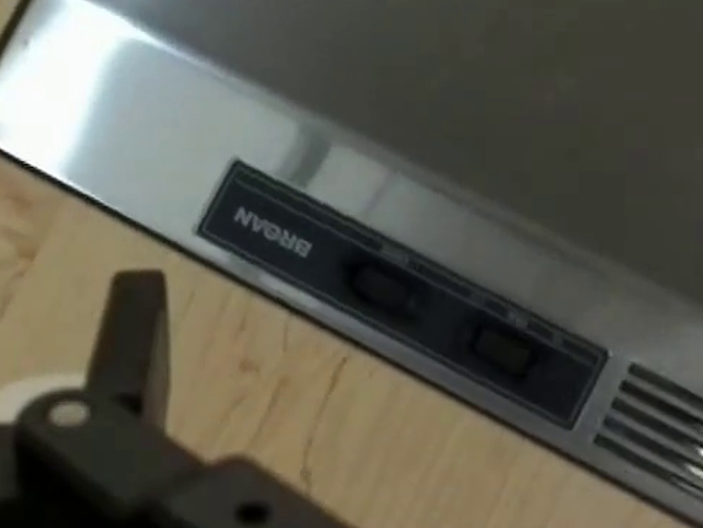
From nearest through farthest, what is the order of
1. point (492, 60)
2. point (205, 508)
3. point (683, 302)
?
1. point (205, 508)
2. point (492, 60)
3. point (683, 302)

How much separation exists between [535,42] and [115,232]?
0.166m

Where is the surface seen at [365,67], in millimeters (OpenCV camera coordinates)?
(4, -62, 335)

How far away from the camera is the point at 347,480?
14.47 inches

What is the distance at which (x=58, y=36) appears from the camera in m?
0.378

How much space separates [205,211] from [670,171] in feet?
0.510

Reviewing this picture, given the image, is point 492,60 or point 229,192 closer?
point 492,60

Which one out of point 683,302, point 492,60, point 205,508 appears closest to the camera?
point 205,508

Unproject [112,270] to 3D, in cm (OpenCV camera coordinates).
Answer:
(-8.6, 0.2, 37.5)

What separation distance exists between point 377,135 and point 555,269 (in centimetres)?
7.5

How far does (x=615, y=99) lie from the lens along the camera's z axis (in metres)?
0.296

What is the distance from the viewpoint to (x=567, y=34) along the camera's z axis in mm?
282

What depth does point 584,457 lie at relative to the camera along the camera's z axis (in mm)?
363

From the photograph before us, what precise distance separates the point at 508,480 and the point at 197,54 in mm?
182

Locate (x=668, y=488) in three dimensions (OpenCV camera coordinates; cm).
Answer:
(10.2, 7.2, 36.1)

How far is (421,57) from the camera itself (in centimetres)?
31.7

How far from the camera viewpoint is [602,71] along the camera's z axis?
0.949 ft

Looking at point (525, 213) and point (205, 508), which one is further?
point (525, 213)

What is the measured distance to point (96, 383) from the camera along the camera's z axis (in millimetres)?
123

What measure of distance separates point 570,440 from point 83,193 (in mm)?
188

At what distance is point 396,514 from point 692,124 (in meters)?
0.162

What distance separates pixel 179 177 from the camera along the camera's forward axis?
37.4 centimetres

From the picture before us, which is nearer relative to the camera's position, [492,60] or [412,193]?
[492,60]
